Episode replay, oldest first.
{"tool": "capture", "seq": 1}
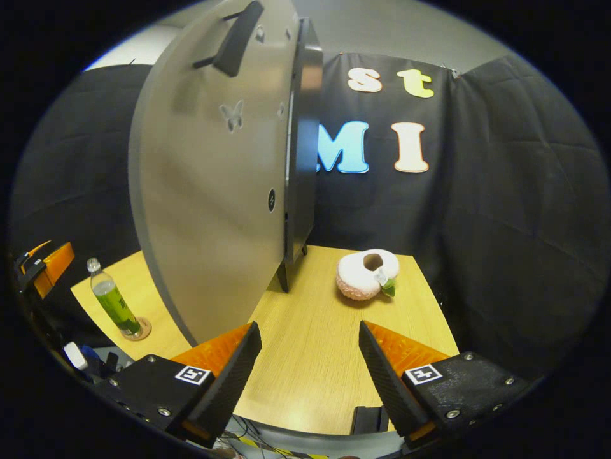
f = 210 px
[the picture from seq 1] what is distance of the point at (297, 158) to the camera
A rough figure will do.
42 centimeters
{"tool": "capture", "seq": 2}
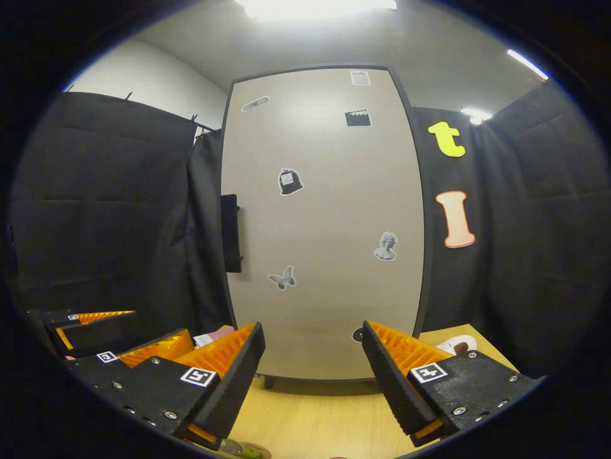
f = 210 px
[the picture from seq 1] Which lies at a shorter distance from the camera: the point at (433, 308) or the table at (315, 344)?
the table at (315, 344)
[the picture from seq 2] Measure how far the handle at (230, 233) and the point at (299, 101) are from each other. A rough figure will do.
32 centimeters
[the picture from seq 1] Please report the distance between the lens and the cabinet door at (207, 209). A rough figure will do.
18 centimeters
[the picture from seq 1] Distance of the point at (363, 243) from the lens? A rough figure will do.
89 centimeters
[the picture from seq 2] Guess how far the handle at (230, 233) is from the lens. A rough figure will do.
34 centimeters
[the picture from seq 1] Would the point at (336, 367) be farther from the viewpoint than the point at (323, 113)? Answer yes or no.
no
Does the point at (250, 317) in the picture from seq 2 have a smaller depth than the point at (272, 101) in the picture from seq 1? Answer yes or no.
no
